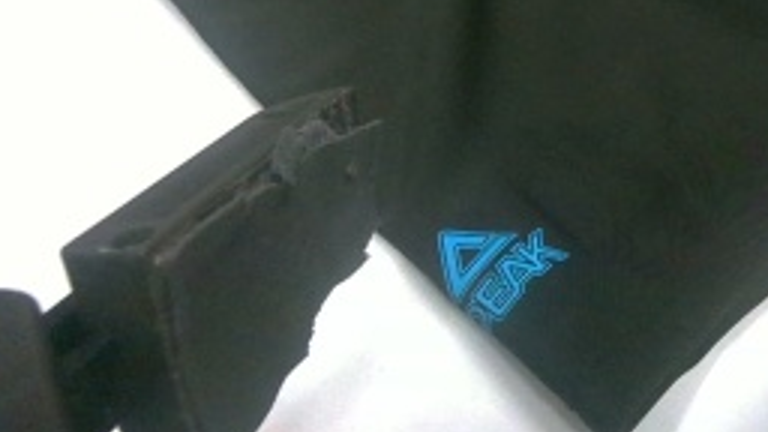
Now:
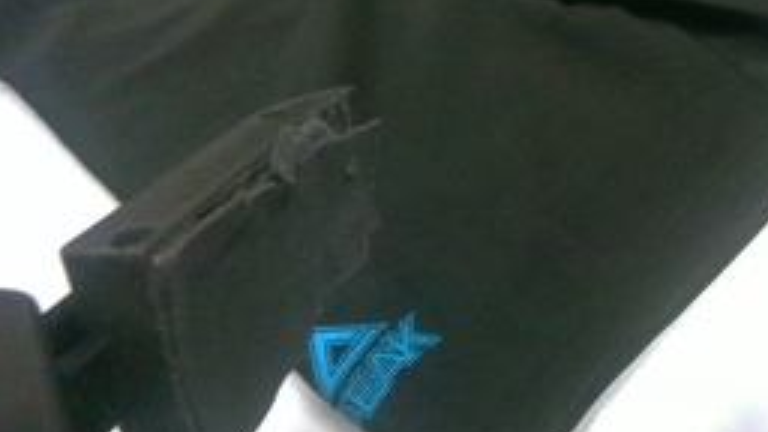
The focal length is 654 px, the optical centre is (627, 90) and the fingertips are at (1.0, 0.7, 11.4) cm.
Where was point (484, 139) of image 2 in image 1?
[607, 74]
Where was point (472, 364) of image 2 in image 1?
[598, 286]
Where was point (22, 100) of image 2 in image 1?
out of view
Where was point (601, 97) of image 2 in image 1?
[726, 45]
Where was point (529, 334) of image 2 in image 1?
[654, 264]
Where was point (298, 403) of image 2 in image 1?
[423, 304]
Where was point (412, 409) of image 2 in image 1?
[540, 321]
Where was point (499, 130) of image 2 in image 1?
[622, 67]
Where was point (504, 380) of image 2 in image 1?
[632, 304]
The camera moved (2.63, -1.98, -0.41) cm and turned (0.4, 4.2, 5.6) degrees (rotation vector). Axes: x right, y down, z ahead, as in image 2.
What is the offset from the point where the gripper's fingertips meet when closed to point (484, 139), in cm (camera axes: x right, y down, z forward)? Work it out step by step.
In image 1: (607, 74)
Lens distortion: small
Without the rotation = (607, 74) rotated by (-0.4, -4.2, -5.6) degrees = (558, 83)
Parallax in x = 558 - 484 = 74 px
Pixels from centre = 558 - 627 = -69 px
Depth = (focal length × move right - pixels from centre × move ahead) / parallax = (654 × 2.63 - (-69) × (-0.41)) / 74 = (1720.02 - 28.29) / 74 = 1691.73 / 74 = 22.9 cm
Right of the camera = (x - centre x) × depth / focal length = (484 - 627) × 22.9 / 654 = -5.0 cm
Down from the camera = (y - centre y) × depth / focal length = (139 - 90) × 22.9 / 654 = 1.7 cm
From the fingertips = (right, down, depth) - fingertips = (-5.0, 1.7, 22.9) - (1.0, 0.7, 11.4) = (-6.0, 1.0, 11.5) cm
Between the fingers? no
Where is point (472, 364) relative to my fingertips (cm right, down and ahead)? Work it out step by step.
In image 1: (598, 286)
Lens distortion: small
Without the rotation = (598, 286) rotated by (-0.4, -4.2, -5.6) degrees = (569, 296)
Parallax in x = 569 - 472 = 97 px
Pixels from centre = 569 - 627 = -58 px
Depth = (focal length × move right - pixels from centre × move ahead) / parallax = (654 × 2.63 - (-58) × (-0.41)) / 97 = (1720.02 - 23.78) / 97 = 1696.24 / 97 = 17.5 cm
Right of the camera = (x - centre x) × depth / focal length = (472 - 627) × 17.5 / 654 = -4.1 cm
Down from the camera = (y - centre y) × depth / focal length = (364 - 90) × 17.5 / 654 = 7.3 cm
From the fingertips = (right, down, depth) - fingertips = (-4.1, 7.3, 17.5) - (1.0, 0.7, 11.4) = (-5.1, 6.6, 6.1) cm
Between the fingers? no
